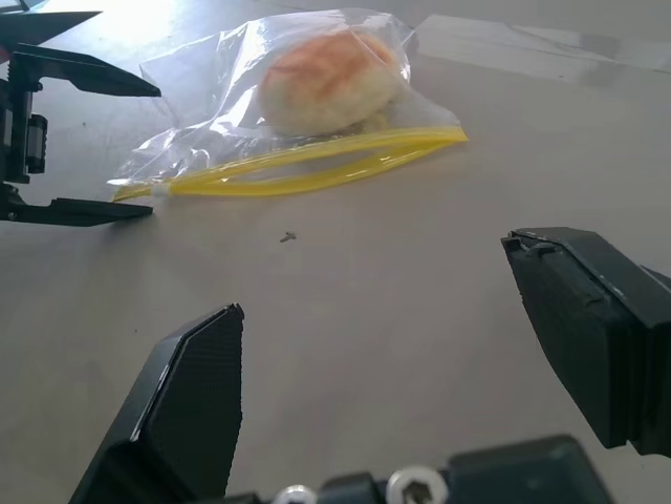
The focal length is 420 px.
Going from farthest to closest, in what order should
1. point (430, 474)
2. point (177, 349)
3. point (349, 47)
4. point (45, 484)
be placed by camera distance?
point (349, 47), point (45, 484), point (177, 349), point (430, 474)

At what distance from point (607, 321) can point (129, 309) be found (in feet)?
0.614

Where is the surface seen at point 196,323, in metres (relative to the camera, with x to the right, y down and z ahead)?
(-0.028, 0.015, 0.087)

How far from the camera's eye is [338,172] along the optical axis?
21.6 cm

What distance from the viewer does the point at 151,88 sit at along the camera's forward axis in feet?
0.829

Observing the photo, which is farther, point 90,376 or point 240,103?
point 240,103

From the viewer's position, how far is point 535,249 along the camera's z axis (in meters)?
0.081

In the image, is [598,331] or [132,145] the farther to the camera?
[132,145]

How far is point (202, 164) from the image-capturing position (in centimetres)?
24.8

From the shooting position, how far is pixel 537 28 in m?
0.282

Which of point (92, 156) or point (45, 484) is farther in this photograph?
point (92, 156)

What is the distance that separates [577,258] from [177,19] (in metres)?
0.502

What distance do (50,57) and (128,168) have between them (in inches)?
2.83

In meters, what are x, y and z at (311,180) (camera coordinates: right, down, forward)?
(-0.010, -0.037, 0.217)

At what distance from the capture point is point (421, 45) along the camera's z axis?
0.284 m

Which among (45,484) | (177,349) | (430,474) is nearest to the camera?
(430,474)

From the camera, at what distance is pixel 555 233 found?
0.265 feet

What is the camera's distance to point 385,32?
0.251m

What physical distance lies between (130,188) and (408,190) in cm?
16.6

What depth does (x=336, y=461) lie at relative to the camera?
0.125 m

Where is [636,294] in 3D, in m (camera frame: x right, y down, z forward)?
(0.045, 0.006, 0.061)

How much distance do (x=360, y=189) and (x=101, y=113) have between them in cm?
24.4

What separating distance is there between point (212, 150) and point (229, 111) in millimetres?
36
